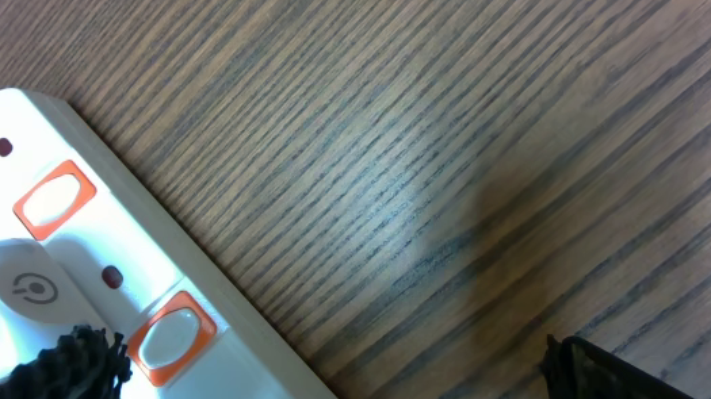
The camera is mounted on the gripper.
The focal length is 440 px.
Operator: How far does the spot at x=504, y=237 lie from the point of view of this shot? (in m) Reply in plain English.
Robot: Around 0.120 metres.
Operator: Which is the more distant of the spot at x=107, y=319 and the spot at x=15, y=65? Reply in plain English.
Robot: The spot at x=15, y=65, I'd say.
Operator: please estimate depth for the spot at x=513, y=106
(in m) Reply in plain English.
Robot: Looks like 0.120 metres.
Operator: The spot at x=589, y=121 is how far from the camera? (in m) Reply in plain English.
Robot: That's 0.116 metres.
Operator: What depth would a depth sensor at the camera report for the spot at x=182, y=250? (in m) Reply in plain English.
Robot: I'd say 0.129 metres.
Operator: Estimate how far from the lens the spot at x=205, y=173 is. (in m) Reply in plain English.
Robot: 0.140 metres, roughly.
